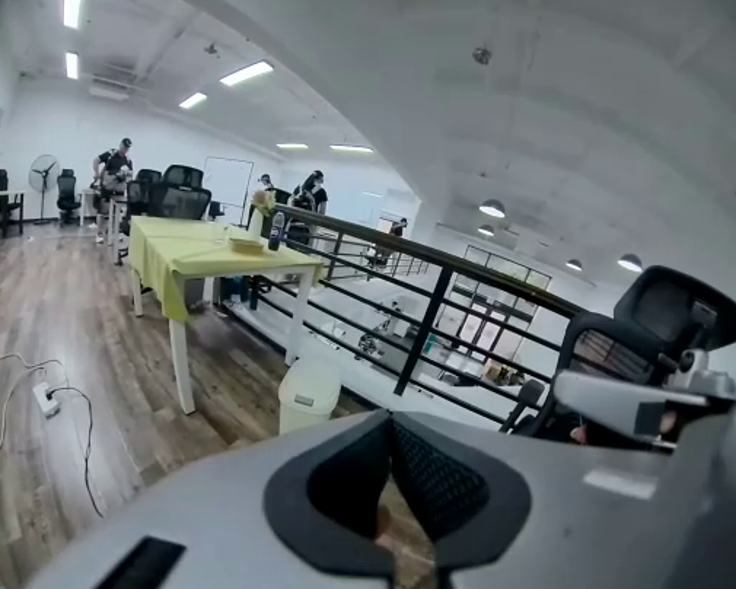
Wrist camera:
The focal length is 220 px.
the bin at <308, 392> distance from viewpoint: 0.76 metres
point <407, 210> vs point <407, 137> farther: point <407, 210>
distance camera to point <563, 286>: 5.60 metres
point <379, 215> z distance from camera: 5.66 metres
point <207, 191> z-depth: 1.54 metres
point <394, 166> vs point <210, 193> depth delta: 1.80 metres
distance from point <407, 137> to the bin at <308, 392>: 3.43 metres
